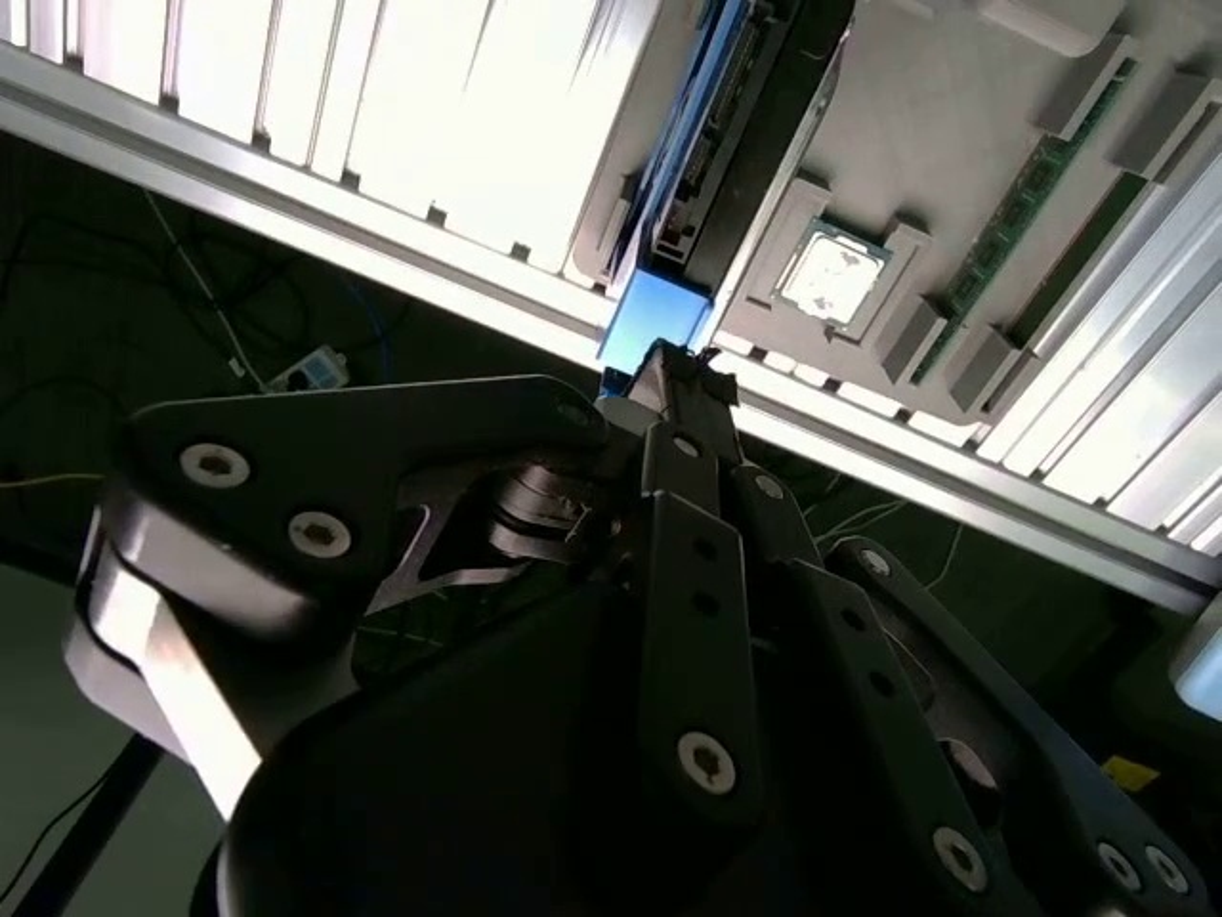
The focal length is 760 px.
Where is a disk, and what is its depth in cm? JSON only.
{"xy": [663, 316], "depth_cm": 18.2}
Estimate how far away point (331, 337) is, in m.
1.234
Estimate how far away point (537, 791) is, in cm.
6.4
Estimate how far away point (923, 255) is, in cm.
31.0
